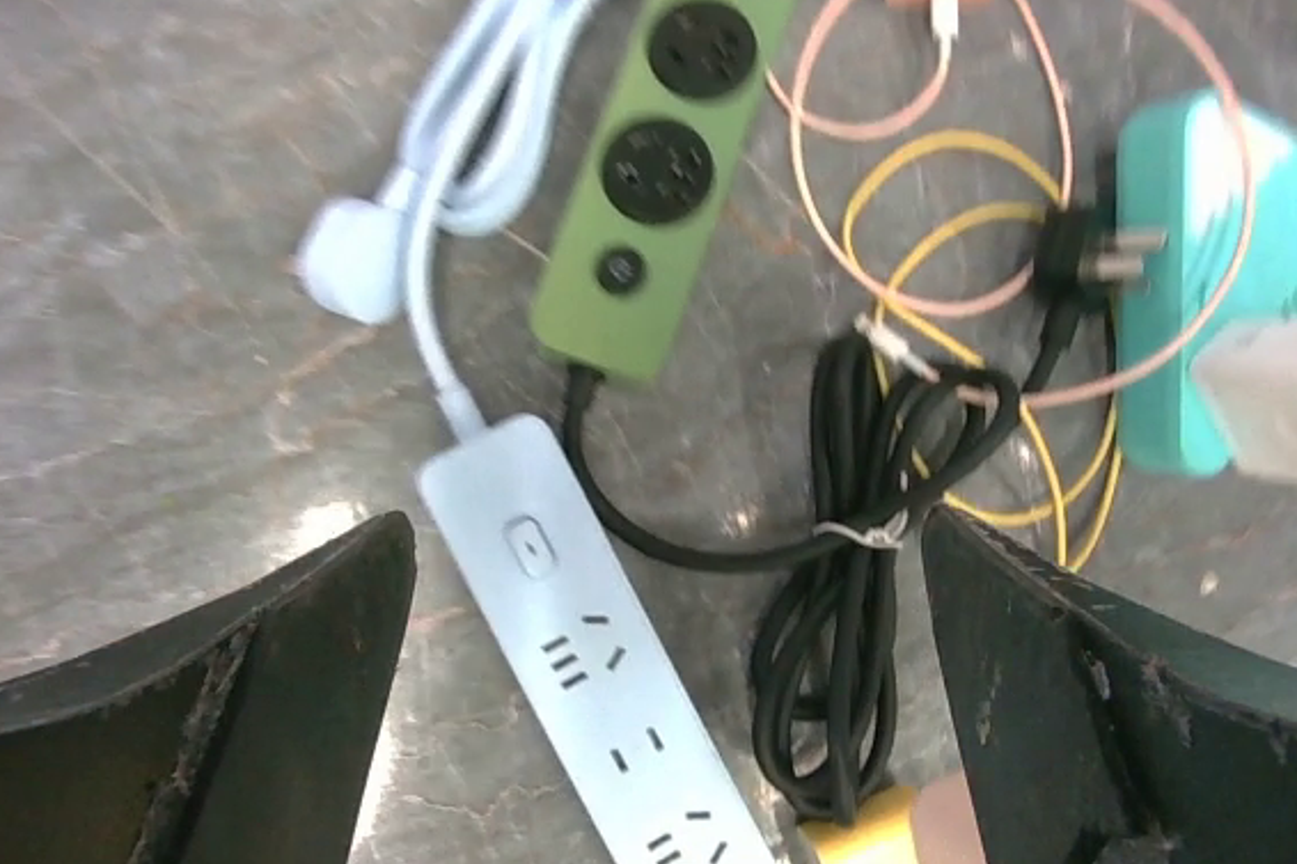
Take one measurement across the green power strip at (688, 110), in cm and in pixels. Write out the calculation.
True size ≈ 4.5 cm
Edge pixels: (615, 84), (747, 131)
Apparent size = sqrt((747 - 615)^2 + (131 - 84)^2) = 140 px
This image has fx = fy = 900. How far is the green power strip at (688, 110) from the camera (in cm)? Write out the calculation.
Depth = focal length * true size / apparent size = 900 * 4.5 / 140 = 28.9 cm
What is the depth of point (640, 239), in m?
0.286
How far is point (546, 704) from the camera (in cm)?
27.4
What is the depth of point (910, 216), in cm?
33.8
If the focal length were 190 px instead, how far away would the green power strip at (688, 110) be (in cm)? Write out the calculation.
Depth = focal length * true size / apparent size = 190 * 4.5 / 140 = 6.1 cm
